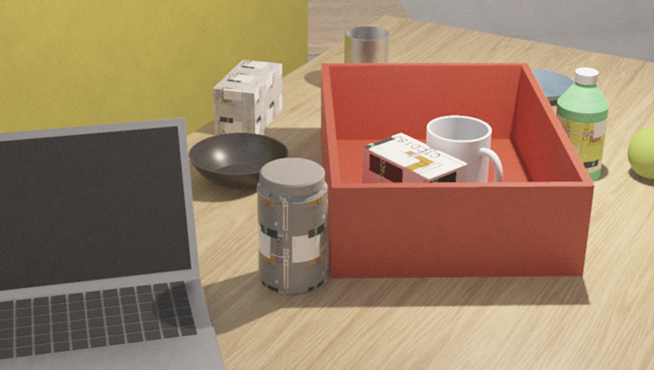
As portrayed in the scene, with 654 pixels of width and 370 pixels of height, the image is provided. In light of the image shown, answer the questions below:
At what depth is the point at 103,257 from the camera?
4.257ft

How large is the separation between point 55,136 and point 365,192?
13.99 inches

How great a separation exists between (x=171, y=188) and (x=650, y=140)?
66.8 cm

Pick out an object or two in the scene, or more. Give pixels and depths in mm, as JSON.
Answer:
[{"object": "jar", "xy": [292, 226], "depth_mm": 1263}, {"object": "box", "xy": [247, 98], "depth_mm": 1667}]

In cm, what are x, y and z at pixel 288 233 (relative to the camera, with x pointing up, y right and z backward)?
(-5.4, -4.2, -126.7)

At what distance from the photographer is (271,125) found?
5.726ft

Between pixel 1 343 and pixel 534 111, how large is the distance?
2.536 ft

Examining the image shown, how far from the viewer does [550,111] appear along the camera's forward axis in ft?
4.908

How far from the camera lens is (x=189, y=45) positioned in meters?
1.979

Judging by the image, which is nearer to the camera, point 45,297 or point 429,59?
point 45,297

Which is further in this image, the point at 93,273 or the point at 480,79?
the point at 480,79

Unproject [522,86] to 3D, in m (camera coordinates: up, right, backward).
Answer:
(0.142, 0.282, -1.643)

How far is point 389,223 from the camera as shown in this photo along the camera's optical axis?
51.73 inches

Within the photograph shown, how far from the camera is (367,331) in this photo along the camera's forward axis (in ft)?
4.085

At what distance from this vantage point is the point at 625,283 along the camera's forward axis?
4.401 feet

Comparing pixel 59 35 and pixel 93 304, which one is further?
pixel 59 35

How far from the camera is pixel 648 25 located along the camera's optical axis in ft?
13.348

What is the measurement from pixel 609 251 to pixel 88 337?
2.096 feet
